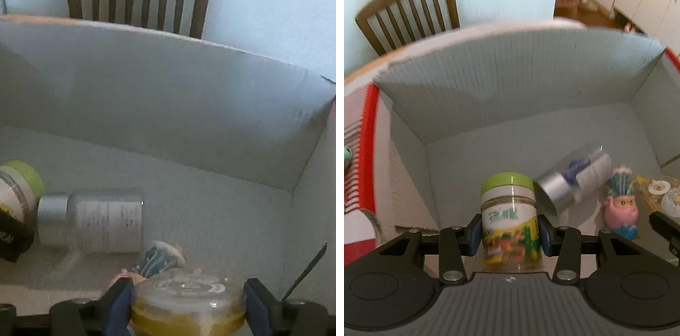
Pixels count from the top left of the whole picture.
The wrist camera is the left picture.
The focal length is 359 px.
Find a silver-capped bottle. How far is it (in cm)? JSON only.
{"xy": [96, 218], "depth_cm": 20.9}
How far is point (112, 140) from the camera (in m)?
0.287
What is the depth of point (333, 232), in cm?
15.6
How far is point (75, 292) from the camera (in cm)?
21.7
